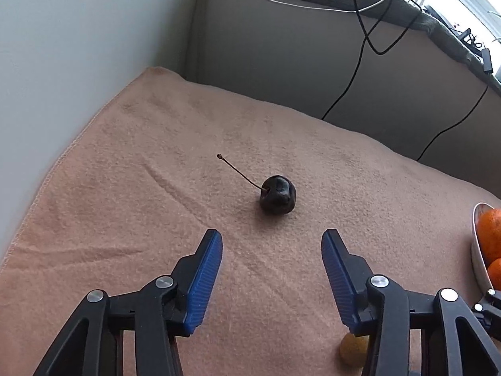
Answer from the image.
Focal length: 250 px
Prompt: How far away does the dark cherry located at column 277, row 195 sit from the point where this was shot?
Response: The dark cherry located at column 277, row 195 sits 16.4 centimeters from the camera.

Prompt: Would you say the dark cherry located at column 277, row 195 is wider than 4 centimeters?
Response: No.

Prompt: From the dark cherry located at column 277, row 195, how far is the peach cloth located at column 132, row 197?
Response: Straight-line distance, the dark cherry located at column 277, row 195 to the peach cloth located at column 132, row 197: 9.9 centimeters.

